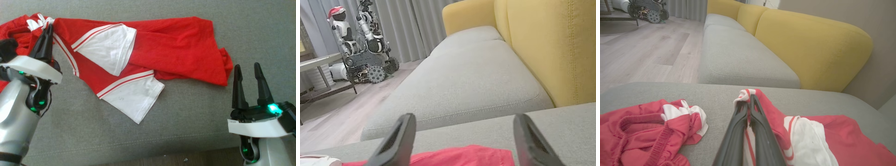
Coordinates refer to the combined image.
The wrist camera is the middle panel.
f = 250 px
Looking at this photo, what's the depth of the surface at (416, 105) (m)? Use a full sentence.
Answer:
The surface at (416, 105) appears at a camera distance of 0.732 m.
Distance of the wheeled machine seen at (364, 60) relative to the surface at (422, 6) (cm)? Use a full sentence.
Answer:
The 3D distance between the surface at (422, 6) and the wheeled machine seen at (364, 60) comes to 123.0 cm.
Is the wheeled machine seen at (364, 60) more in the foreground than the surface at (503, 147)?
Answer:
nope
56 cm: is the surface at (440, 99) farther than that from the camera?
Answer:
yep
